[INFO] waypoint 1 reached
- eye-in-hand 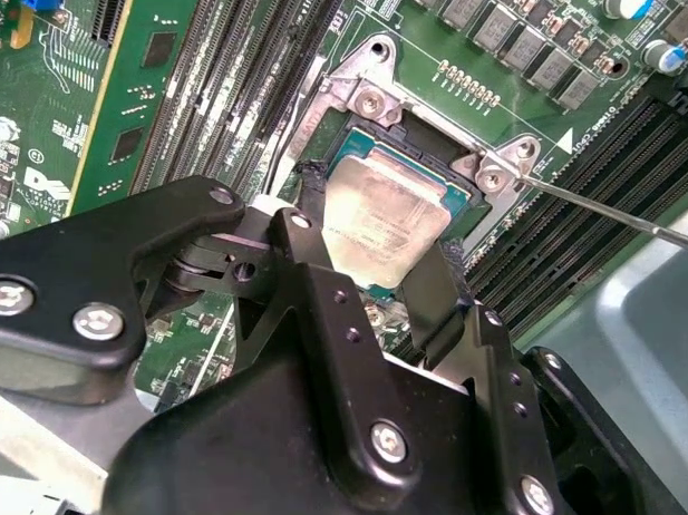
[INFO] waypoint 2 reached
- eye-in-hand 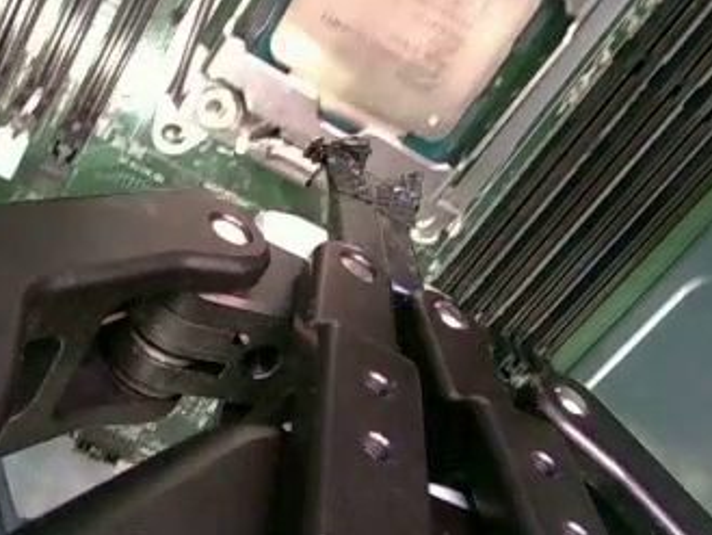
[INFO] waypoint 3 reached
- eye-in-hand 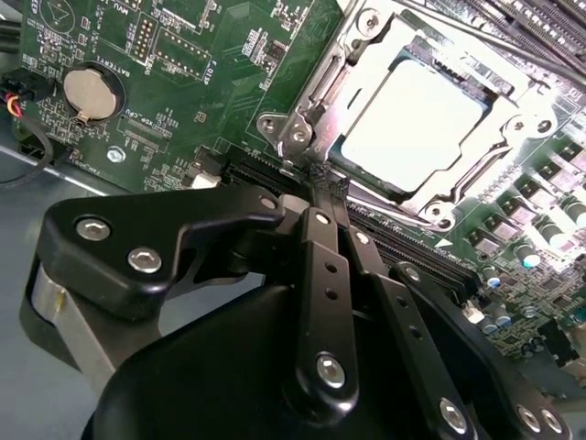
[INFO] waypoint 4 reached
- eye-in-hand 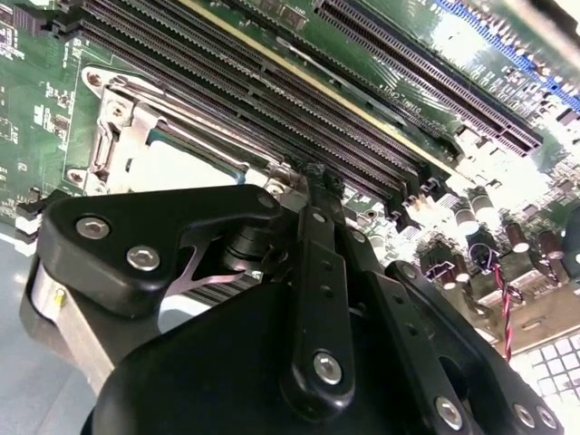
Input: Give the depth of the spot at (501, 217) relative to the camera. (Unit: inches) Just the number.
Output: 6.2
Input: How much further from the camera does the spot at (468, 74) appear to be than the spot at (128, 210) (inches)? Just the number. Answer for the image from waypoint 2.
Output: 2.9
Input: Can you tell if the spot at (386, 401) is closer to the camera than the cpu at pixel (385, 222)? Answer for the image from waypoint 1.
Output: Yes.
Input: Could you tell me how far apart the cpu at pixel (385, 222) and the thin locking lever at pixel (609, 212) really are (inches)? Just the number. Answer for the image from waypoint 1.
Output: 2.5
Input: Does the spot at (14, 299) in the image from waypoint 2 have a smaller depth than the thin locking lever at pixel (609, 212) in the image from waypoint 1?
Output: Yes.
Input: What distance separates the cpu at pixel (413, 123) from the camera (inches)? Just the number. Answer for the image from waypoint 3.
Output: 5.4
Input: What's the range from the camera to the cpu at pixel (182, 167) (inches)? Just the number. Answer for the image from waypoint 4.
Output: 5.9
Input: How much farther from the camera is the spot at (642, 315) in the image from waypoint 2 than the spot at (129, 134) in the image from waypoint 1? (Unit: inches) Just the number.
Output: 3.6
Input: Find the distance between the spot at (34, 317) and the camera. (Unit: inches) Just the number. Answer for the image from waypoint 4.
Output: 3.1
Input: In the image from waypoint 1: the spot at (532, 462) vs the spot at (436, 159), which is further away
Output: spot at (436, 159)
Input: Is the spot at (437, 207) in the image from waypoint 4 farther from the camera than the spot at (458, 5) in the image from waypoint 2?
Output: No.
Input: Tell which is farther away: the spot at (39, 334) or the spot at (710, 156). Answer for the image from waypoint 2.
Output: spot at (710, 156)
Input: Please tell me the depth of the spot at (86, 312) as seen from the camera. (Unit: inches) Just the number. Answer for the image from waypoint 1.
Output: 2.4
